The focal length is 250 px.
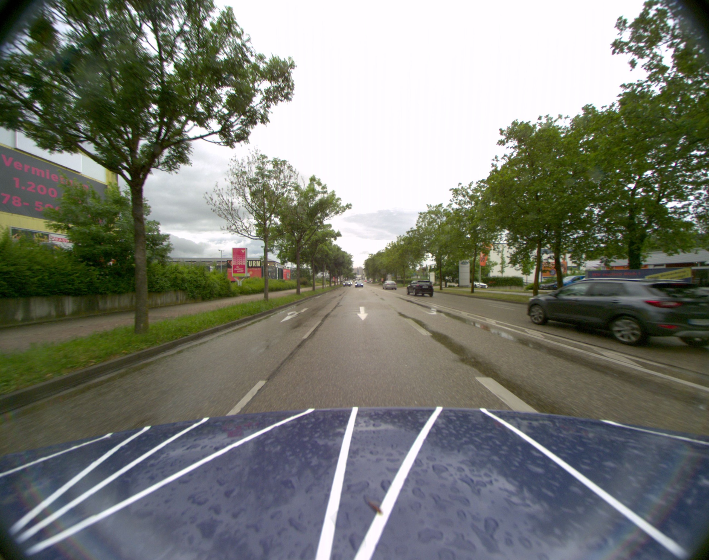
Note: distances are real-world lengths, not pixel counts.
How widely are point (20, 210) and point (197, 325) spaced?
19.1 m

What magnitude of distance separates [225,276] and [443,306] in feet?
58.3

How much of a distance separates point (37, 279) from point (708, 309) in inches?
693

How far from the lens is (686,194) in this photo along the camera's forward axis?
1337 cm

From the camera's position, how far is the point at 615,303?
235 inches

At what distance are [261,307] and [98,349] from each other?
26.3ft

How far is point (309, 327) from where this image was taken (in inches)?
364

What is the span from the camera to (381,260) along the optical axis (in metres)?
71.7

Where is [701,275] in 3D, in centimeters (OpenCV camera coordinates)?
(3899, -82, 2810)

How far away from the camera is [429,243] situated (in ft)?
112

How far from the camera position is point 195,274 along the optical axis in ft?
57.1

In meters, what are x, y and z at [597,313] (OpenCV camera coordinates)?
(5.94, 0.75, 6.12)

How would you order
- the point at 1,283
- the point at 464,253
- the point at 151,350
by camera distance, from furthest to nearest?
the point at 464,253, the point at 1,283, the point at 151,350

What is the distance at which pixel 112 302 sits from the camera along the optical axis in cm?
1152

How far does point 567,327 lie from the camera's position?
6.95m

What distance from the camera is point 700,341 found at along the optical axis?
4.27 meters

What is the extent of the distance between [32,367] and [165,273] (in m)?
12.0

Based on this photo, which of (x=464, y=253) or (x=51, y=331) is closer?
(x=51, y=331)

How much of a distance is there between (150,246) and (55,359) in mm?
9886

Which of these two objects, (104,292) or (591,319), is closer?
(591,319)

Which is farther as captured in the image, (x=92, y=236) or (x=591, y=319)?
(x=92, y=236)

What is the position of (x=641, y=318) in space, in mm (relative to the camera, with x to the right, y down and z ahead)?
(5905, 748, 5146)

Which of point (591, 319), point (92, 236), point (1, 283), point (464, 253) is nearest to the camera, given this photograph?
point (591, 319)
